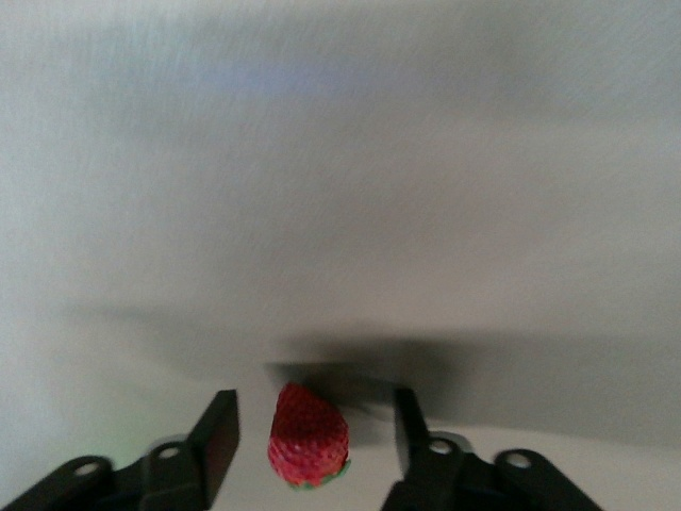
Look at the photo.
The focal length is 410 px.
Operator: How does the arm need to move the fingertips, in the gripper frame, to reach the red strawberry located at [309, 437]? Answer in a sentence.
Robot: It needs 0.1 in to the left, 0.1 in down and 0.7 in back.
